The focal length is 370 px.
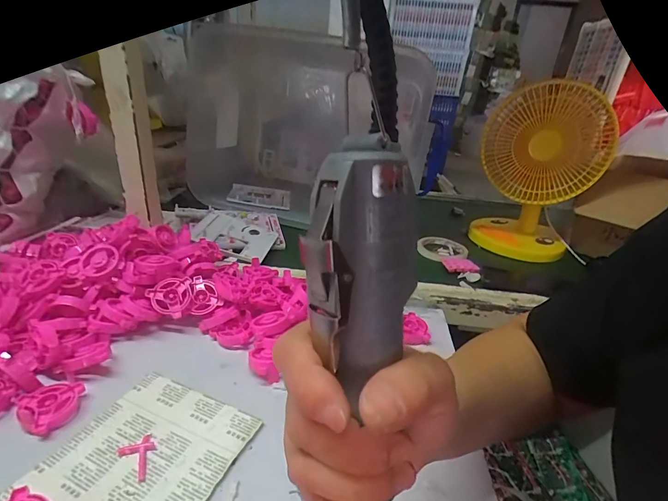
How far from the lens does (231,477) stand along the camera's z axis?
0.321 metres

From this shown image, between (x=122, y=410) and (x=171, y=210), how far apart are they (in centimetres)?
57.7

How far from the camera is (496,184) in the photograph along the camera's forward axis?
71.3cm

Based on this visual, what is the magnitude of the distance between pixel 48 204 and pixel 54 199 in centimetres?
1.3

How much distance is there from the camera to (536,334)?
1.100 ft

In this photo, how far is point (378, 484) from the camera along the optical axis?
15.2cm

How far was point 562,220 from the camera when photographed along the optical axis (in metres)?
0.835

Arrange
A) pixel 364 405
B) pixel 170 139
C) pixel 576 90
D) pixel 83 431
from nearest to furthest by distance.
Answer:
pixel 364 405, pixel 83 431, pixel 576 90, pixel 170 139

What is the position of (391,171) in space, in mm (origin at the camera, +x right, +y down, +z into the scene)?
(21, -29, 137)

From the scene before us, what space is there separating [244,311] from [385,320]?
38.4 cm

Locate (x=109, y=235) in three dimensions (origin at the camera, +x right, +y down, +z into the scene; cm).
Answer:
(-32.1, -2.1, 53.1)

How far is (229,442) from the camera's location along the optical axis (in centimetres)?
34.6

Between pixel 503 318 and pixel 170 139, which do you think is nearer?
pixel 503 318

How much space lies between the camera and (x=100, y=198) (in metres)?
0.750

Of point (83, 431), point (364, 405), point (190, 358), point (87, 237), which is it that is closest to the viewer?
point (364, 405)

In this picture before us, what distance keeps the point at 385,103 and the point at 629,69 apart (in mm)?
2002

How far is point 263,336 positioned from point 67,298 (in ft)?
0.811

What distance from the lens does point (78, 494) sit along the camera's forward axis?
302 millimetres

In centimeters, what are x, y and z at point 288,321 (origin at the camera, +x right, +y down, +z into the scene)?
(-5.7, 8.8, 46.4)

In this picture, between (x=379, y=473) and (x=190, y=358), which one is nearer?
(x=379, y=473)

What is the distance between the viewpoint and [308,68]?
37.75 inches

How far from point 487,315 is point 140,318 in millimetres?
489
